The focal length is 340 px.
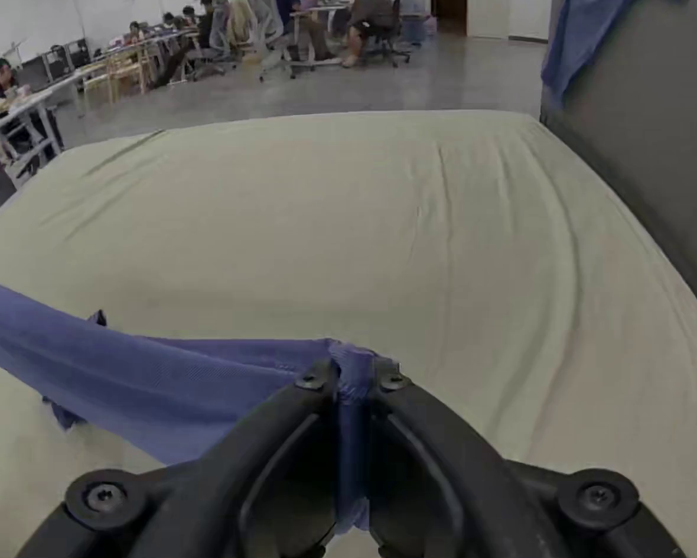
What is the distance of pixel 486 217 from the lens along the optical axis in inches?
23.17

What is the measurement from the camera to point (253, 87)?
3.235 meters

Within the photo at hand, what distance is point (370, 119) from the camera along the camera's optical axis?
953 millimetres

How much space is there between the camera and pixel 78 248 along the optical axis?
23.99 inches

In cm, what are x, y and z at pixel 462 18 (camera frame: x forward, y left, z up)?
(502.4, -234.4, 508.7)

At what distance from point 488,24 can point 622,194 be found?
6.790 metres

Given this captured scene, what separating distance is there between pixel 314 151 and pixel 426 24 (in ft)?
17.729

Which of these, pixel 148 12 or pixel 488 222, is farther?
pixel 148 12

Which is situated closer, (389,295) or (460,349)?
(460,349)

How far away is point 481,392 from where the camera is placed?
0.372 meters

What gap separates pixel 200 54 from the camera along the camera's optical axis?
139.57 inches

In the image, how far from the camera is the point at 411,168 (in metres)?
0.730

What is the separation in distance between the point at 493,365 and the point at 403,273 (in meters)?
0.196

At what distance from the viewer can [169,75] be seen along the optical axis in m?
3.817

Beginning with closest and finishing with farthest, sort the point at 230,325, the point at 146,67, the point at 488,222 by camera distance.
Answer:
the point at 230,325
the point at 488,222
the point at 146,67

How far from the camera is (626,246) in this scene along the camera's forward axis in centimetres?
49.2

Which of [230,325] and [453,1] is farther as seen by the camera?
[453,1]

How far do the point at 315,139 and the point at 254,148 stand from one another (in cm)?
17.4

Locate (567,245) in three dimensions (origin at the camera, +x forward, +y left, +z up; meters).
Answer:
(0.512, -0.388, 0.045)

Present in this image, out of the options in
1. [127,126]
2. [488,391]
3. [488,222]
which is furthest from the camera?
[127,126]

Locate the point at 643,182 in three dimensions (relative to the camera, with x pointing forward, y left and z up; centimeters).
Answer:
(50.0, -61.7, 16.5)

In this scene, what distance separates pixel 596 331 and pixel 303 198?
0.583 meters

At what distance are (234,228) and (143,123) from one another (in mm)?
3292
